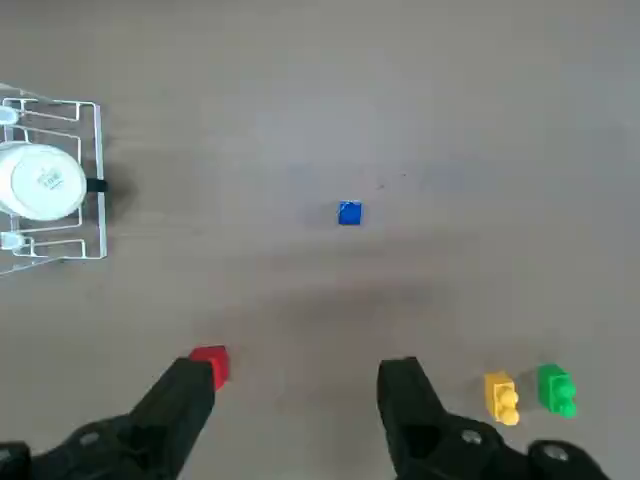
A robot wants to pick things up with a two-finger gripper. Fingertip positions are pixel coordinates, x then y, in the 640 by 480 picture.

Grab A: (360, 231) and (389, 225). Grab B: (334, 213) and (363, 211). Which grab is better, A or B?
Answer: B

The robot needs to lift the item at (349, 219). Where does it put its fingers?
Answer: [[331, 213], [366, 213]]

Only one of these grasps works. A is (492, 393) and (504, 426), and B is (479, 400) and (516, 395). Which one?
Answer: B

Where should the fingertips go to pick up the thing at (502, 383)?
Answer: [[475, 382], [522, 408]]

